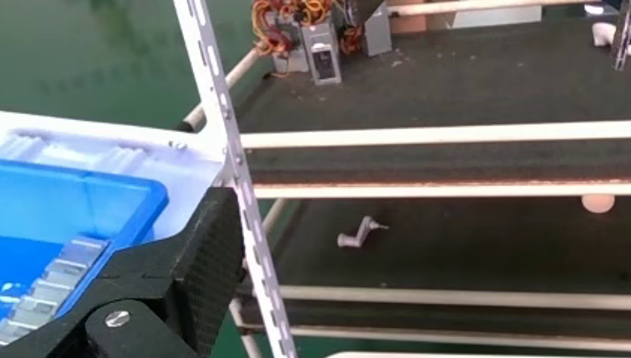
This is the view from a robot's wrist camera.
### What is the depth value of the spot at pixel [59, 57]? (Unit: m) Roughly is fine. Answer in a sentence.
In this image, the depth of the spot at pixel [59, 57] is roughly 4.3 m.

### distance from camera to the spot at pixel [361, 48]? (Unit: m) Roughly is fine. Answer in a sentence.
The camera sees the spot at pixel [361, 48] at a depth of 1.7 m.

### Find the depth of the spot at pixel [528, 102]. (Unit: m) Roughly is fine. Answer in a sentence.
The distance from the camera to the spot at pixel [528, 102] comes out to 1.2 m.

### how far the spot at pixel [528, 102] from the spot at pixel [361, 48]
(Unit: m) Roughly is fine. Answer in a sentence.
The straight-line distance between the spot at pixel [528, 102] and the spot at pixel [361, 48] is 0.6 m.

### closest to cam between the spot at pixel [169, 183] and the spot at pixel [512, 345]? Answer in a sentence.
When the spot at pixel [169, 183] and the spot at pixel [512, 345] are compared by distance to the camera, the closer is the spot at pixel [169, 183].

### I'd like to know the distance between the spot at pixel [628, 349] and the spot at pixel [169, 183]. (Unit: m) Roughly is fine. Answer in a sentence.
The distance of the spot at pixel [628, 349] from the spot at pixel [169, 183] is about 1.0 m.

### how about the spot at pixel [628, 349], is it farther than 0.63 m from the camera
Yes.

### Estimate depth: the spot at pixel [111, 45]. (Unit: m) Roughly is fine. Answer in a sentence.
The z-distance from the camera to the spot at pixel [111, 45] is 4.4 m.

